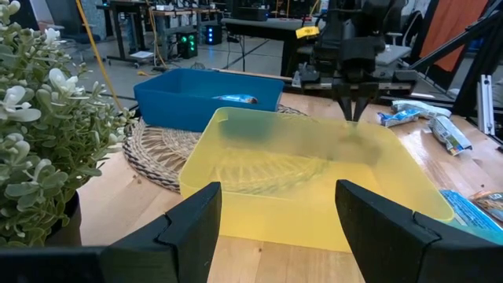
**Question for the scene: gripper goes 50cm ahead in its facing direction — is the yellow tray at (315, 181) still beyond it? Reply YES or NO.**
NO.

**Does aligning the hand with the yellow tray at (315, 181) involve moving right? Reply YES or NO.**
YES.

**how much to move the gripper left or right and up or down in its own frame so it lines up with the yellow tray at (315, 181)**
Right 7.9cm; down 12.1cm.

